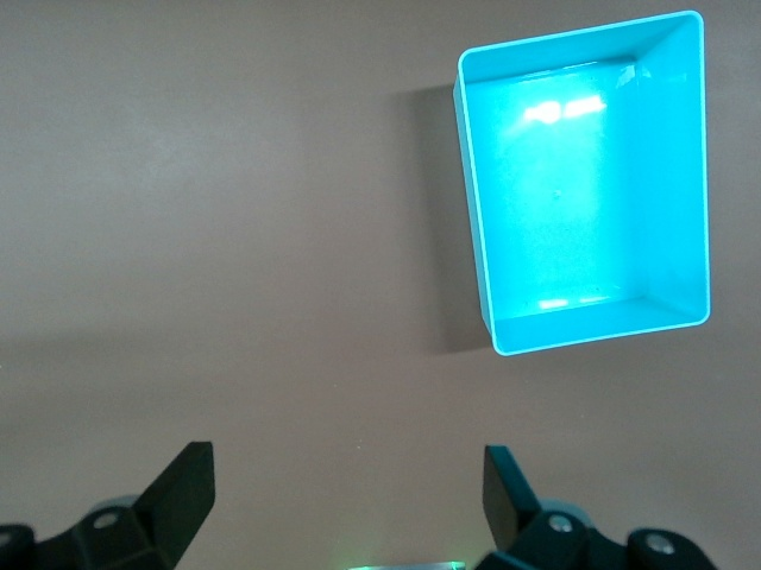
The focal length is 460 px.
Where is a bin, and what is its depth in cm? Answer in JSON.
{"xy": [475, 238], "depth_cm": 55.5}
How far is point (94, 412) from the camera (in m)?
0.631
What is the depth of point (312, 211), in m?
0.584
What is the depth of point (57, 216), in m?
0.582
